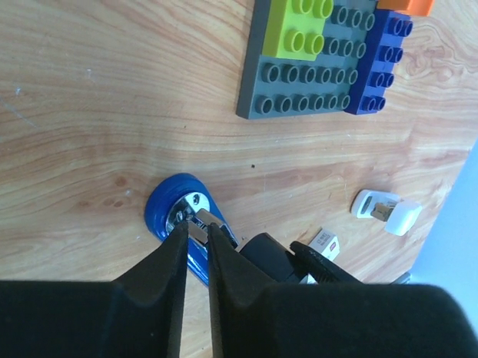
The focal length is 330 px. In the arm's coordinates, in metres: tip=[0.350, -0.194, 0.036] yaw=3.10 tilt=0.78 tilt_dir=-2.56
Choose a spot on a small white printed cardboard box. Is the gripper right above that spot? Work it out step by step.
Small white printed cardboard box: at (325, 243)
Where the gripper would land: (170, 211)
Offset right in the image ≈ 0.169 m
Offset up in the image ≈ -0.093 m
Image right, in the arm's axes = (cos(yaw), sin(yaw)) = (cos(3.10), sin(3.10)) = (-0.999, 0.042)
Image up, in the arm's axes = (-sin(yaw), cos(yaw)) = (-0.042, -0.999)
Move = offset right × image right + offset up × image up = 0.169 × (-0.999, 0.042) + (-0.093) × (-0.042, -0.999) = (-0.165, 0.100) m
Target = tip + move = (0.350, -0.194) + (-0.165, 0.100) = (0.185, -0.094) m
Length of the move = √((-0.165)² + 0.100²) = 0.193 m
Lined up (within 0.02 m)? 0.193 ≥ 0.02, so no
